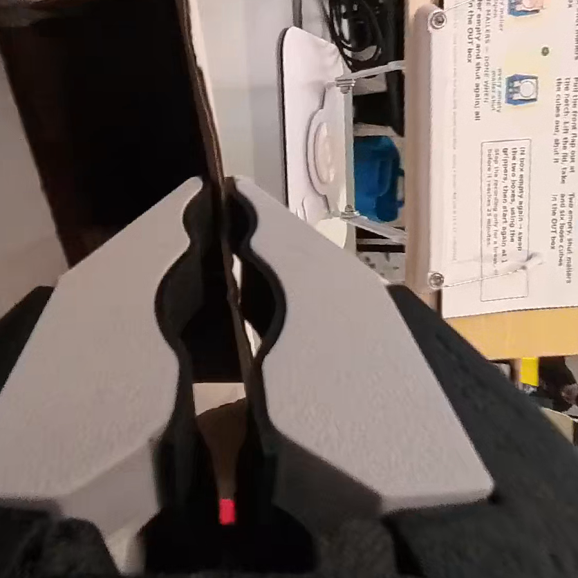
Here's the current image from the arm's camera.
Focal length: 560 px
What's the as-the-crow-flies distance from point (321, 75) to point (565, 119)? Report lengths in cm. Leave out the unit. 22.6
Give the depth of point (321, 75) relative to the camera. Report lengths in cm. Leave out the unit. 55.2
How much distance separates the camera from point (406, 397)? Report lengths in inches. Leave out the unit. 3.1
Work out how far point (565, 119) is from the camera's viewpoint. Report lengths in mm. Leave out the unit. 444
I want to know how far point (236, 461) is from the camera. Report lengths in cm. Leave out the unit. 36.7
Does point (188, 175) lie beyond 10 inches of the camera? nope
